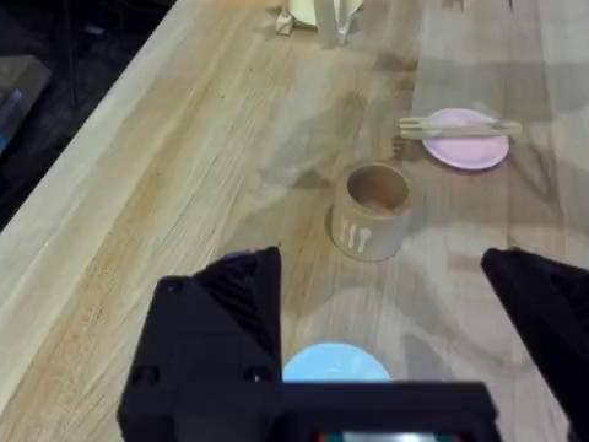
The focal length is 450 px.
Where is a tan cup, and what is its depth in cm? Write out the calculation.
Location: (373, 192)
Opposite edges: (364, 261), (379, 161)
Apparent size = sqrt((379 - 364)**2 + (261 - 161)**2) = 101 px
Actual size ~ 7.7 cm
Depth = focal length * actual size / apparent size = 450 * 7.7 / 101 = 34.3 cm
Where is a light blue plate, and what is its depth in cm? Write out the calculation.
Location: (331, 361)
Opposite edges: (288, 362), (378, 362)
Apparent size = 378 - 288 = 90 px
Actual size ~ 5.9 cm
Depth = focal length * actual size / apparent size = 450 * 5.9 / 90 = 29.5 cm
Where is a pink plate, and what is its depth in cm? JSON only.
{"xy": [476, 152], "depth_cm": 41.3}
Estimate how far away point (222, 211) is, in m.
0.385
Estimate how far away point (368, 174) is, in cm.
34.1
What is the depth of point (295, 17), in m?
0.533
